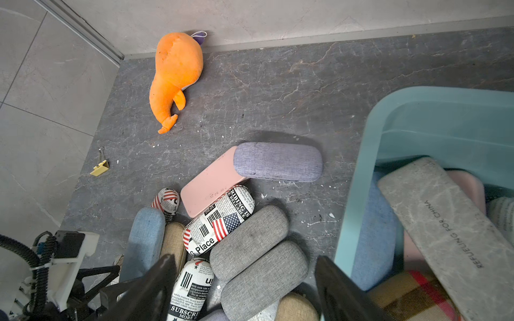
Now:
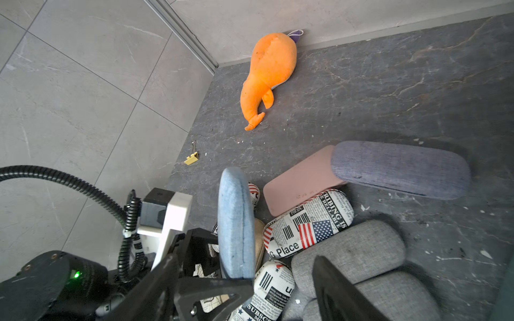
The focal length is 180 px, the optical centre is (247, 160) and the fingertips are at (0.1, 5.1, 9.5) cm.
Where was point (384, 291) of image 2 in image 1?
[274, 259]
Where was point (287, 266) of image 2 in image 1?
[206, 260]
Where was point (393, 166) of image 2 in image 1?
[276, 161]
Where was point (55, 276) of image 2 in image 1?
out of view
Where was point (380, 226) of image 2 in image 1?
[272, 210]
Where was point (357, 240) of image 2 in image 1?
[256, 225]
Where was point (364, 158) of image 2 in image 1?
[256, 157]
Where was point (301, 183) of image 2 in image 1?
[213, 183]
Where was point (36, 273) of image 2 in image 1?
out of view
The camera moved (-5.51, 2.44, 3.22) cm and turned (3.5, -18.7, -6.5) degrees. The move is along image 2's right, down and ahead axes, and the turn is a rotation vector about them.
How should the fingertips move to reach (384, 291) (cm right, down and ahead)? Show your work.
Same point in image 1: (274, 259)
Lens distortion: small
With the camera's turn undone = (274, 259) rotated by (-3.5, 18.7, 6.5) degrees = (327, 292)
Shift in x = 327 - 384 = -57 px
Pixels from centre = 327 - 247 = 80 px
Depth = (focal length * move right - pixels from centre * move ahead) / shift = (180 * (-5.51) - 80 * 3.22) / (-57) = (-991.8 - 257.6) / (-57) = -1249.4 / (-57) = 21.9 cm
Right of the camera: about 16.8 cm
Down from the camera: about 14.9 cm
From the fingertips = (right, down, depth) - fingertips = (16.8, 14.9, 21.9) - (0.1, 5.1, 9.5) = (16.7, 9.8, 12.4) cm
Between the fingers? no
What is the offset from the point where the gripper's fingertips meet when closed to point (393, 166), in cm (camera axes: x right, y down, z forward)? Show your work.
Same point in image 1: (276, 161)
Lens distortion: small
With the camera's turn undone = (276, 161) rotated by (-3.5, 18.7, 6.5) degrees = (341, 180)
Shift in x = 341 - 393 = -52 px
Pixels from centre = 341 - 247 = 94 px
Depth = (focal length * move right - pixels from centre * move ahead) / shift = (180 * (-5.51) - 94 * 3.22) / (-52) = (-991.8 - 302.68) / (-52) = -1294.48 / (-52) = 24.9 cm
Right of the camera: about 20.3 cm
Down from the camera: about 0.7 cm
From the fingertips = (right, down, depth) - fingertips = (20.3, 0.7, 24.9) - (0.1, 5.1, 9.5) = (20.2, -4.4, 15.4) cm
Between the fingers? no
